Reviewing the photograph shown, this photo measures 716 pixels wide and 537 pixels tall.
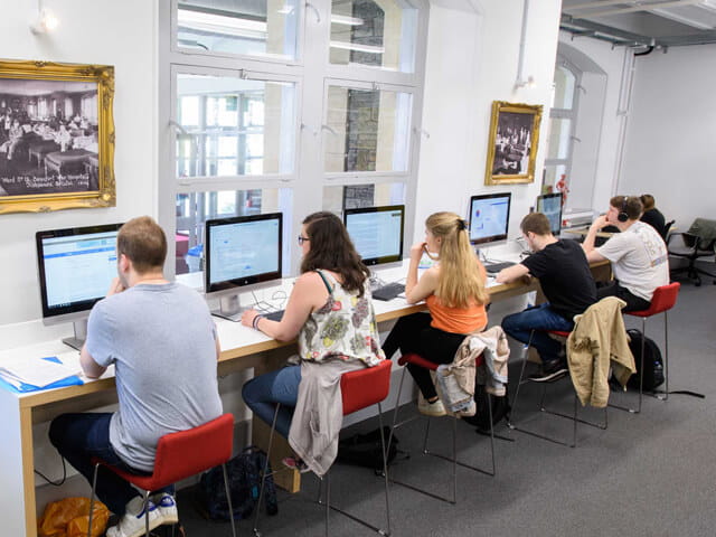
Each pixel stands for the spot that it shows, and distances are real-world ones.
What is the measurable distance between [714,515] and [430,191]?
2.46 metres

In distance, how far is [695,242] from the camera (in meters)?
8.41

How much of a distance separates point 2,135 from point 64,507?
1445 mm

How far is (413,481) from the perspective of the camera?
3511 millimetres

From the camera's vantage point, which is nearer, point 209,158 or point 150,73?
point 150,73

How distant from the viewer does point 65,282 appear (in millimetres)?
2654

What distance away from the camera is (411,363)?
353 cm

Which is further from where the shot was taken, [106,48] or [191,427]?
[106,48]

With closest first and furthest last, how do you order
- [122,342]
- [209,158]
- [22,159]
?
[122,342], [22,159], [209,158]

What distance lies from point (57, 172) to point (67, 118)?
0.71ft

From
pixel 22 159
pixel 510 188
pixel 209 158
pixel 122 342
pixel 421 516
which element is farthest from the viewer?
pixel 510 188

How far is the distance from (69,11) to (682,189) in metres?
8.08

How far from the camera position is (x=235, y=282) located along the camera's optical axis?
10.7ft

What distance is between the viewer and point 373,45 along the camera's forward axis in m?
4.71

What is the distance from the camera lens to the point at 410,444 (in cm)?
392

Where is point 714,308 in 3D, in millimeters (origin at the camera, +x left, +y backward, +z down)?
(-3647, -7405, 407)

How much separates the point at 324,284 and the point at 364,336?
0.91 ft

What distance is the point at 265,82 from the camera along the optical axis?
12.6 feet

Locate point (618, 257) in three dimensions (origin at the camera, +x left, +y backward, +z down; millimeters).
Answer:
(-1681, -4677, -69)

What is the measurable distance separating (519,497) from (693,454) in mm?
1208

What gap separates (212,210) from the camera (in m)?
6.33

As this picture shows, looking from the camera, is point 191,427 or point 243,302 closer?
point 191,427

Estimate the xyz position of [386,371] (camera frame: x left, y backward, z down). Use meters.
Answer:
(-0.11, -2.92, 0.42)
